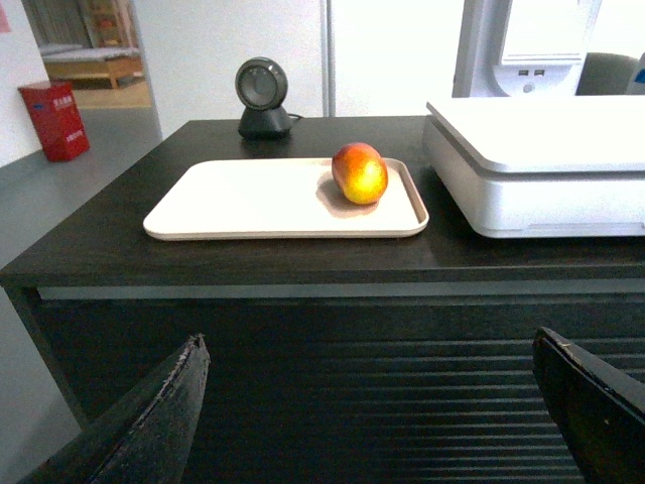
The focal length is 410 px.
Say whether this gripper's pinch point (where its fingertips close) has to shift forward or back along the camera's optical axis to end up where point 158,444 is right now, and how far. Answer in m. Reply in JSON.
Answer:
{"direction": "back", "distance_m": 0.024}

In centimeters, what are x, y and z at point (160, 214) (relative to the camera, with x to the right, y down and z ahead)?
(-19.3, -4.2, 45.8)

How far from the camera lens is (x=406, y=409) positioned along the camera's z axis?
44.7 centimetres

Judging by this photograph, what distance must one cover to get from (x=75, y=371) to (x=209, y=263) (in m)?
0.203

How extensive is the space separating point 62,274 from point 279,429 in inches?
10.90

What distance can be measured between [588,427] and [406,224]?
0.360m

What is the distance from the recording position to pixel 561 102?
548 millimetres

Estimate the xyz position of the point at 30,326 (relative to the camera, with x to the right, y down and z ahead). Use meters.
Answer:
(-0.305, 0.076, 0.409)

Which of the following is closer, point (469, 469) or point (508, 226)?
point (508, 226)

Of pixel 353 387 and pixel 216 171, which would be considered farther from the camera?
pixel 216 171

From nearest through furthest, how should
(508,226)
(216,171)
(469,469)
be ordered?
(508,226) < (469,469) < (216,171)

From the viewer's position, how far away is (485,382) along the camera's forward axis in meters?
0.428

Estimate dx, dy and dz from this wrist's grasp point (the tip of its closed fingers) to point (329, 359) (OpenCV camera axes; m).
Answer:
(-0.011, 0.088, 0.313)

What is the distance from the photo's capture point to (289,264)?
0.381 meters

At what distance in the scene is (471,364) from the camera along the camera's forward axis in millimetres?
415

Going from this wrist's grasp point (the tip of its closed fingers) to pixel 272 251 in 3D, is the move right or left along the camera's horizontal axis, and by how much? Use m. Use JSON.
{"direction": "left", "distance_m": 0.067}

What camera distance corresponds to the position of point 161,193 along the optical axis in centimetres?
54.0

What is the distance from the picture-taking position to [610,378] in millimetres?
78

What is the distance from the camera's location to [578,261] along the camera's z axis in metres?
0.370

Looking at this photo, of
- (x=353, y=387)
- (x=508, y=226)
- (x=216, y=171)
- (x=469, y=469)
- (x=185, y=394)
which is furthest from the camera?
(x=216, y=171)

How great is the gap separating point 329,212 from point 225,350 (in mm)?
189

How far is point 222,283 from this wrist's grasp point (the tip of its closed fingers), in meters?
0.298

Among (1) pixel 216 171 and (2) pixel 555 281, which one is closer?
(2) pixel 555 281

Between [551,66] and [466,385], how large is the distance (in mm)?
493

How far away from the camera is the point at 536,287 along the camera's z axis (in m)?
0.372

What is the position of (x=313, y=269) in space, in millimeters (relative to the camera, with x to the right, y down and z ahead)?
(-16, 17, 373)

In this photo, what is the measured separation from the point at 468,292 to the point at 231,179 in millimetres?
353
